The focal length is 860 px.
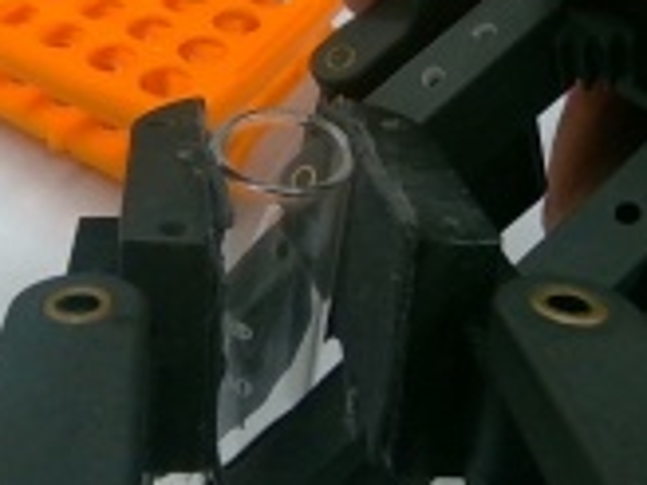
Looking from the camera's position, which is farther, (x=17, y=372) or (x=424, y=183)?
(x=424, y=183)

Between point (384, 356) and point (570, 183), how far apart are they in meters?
0.079

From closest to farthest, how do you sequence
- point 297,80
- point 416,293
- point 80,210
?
point 416,293
point 80,210
point 297,80

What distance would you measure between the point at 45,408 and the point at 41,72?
23.9cm

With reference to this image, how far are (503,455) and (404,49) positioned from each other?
72 millimetres

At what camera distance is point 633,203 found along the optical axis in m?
0.106

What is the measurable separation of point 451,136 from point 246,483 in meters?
0.058

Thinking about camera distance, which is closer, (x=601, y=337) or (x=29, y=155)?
(x=601, y=337)

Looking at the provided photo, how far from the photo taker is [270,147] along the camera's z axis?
11.1 centimetres

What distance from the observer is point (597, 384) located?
0.221 ft

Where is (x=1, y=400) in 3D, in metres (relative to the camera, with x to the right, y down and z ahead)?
(-0.023, 0.012, 0.061)

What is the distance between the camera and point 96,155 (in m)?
0.289

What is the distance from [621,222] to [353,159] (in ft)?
0.108

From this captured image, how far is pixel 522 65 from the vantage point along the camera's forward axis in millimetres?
128

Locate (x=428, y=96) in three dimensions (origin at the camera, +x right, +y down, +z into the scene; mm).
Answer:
(15, -21, 125)

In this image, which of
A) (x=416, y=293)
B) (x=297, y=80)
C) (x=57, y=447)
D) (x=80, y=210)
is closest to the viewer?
(x=57, y=447)

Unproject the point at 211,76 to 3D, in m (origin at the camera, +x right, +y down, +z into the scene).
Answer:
(-0.038, -0.055, 0.280)

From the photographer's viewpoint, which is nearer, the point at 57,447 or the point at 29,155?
the point at 57,447

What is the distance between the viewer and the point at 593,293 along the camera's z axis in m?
0.078

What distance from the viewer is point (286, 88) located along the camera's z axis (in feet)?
1.075

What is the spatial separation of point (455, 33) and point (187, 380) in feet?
0.232

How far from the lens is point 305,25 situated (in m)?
0.313

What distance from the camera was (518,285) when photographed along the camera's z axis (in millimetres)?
79
